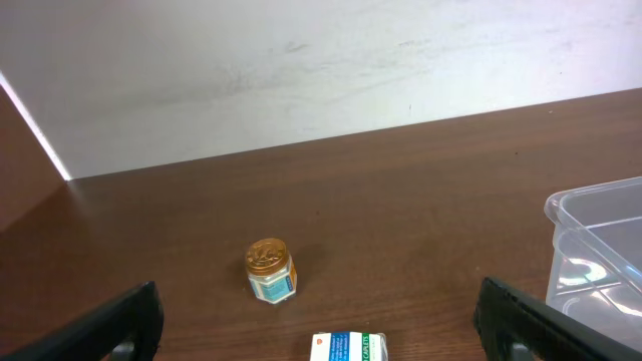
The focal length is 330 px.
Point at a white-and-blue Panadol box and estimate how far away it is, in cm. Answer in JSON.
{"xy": [337, 346], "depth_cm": 22.9}
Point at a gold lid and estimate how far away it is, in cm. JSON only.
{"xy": [266, 256], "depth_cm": 29.0}
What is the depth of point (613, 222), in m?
0.225
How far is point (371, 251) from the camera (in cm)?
34.7
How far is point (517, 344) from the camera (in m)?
0.079
